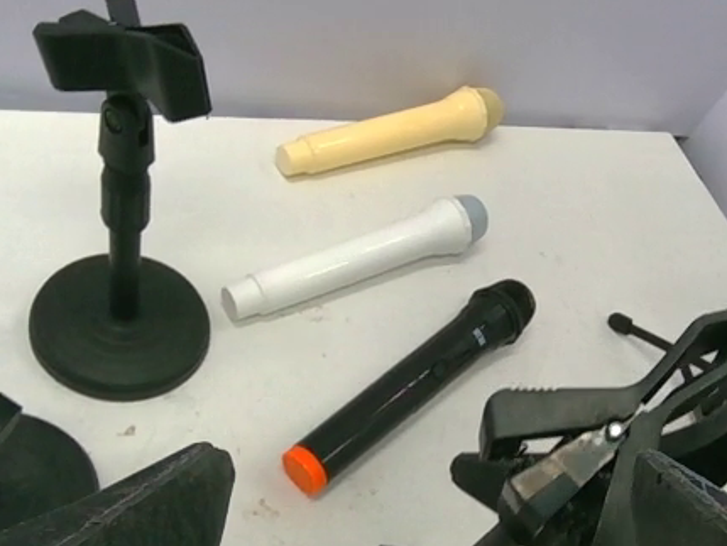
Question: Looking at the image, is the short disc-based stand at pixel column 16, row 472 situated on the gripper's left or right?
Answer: Left

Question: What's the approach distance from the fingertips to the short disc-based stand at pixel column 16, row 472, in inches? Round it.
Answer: 5 inches

